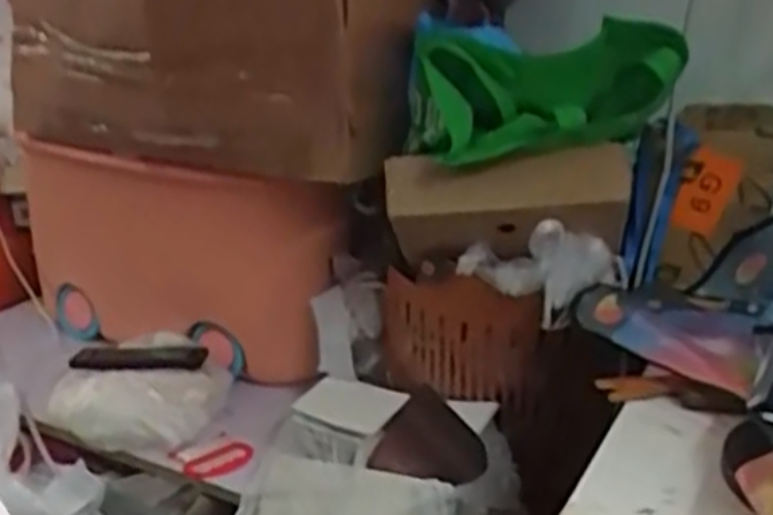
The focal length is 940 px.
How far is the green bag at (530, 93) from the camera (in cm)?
88.7
